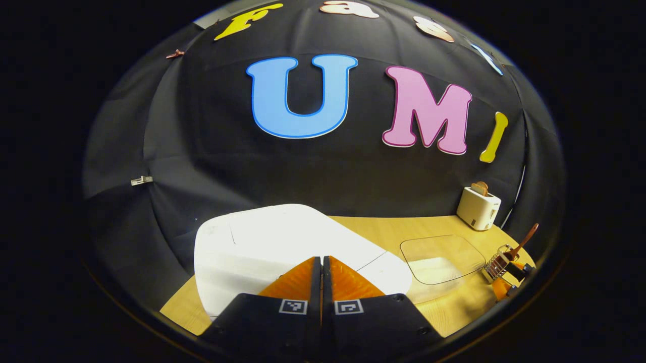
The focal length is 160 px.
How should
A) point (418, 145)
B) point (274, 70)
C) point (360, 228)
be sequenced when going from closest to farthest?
point (274, 70) → point (418, 145) → point (360, 228)

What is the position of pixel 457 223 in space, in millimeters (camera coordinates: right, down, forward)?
(654, 213, 560)

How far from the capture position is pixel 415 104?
1.233 ft

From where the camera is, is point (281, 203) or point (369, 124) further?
point (281, 203)

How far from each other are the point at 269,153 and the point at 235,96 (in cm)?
26.0

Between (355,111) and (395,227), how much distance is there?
0.50 m

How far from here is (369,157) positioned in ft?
1.60

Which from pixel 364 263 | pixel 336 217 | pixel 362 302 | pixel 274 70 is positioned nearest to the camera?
pixel 362 302

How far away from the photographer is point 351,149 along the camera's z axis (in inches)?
18.84

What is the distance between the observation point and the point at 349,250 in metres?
0.18

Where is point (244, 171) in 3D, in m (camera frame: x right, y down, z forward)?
(-0.283, -0.053, 0.531)

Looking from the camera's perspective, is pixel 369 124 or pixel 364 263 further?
pixel 369 124

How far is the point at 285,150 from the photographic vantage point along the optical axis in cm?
48.5

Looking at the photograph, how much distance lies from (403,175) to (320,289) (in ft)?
1.75

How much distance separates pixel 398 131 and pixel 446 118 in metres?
0.20

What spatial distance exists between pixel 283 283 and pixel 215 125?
1.916 feet

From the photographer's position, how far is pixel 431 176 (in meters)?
0.52

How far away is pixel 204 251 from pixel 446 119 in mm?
710

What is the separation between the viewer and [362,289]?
80 millimetres

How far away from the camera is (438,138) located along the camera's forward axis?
16.70 inches

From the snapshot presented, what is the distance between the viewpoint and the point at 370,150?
1.564 ft

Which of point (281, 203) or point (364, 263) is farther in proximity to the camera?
point (281, 203)

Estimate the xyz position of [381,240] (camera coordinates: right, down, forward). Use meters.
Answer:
(0.199, 0.217, 0.496)
